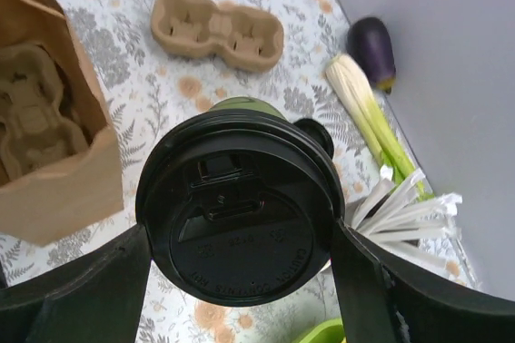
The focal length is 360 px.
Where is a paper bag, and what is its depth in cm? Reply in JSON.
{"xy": [4, 8], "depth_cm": 42.4}
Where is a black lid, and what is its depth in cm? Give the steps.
Pixel: (240, 200)
Edges: (140, 177), (330, 236)
Size in the image = sqrt((330 - 140)**2 + (236 - 177)**2) = 199 px
Physical size ~ 7.9 cm
Distance = focal length * physical size / size in the image = 360 * 7.9 / 199 = 14.3 cm
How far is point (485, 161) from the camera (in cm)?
59.1
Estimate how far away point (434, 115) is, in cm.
64.6
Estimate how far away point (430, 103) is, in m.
0.65
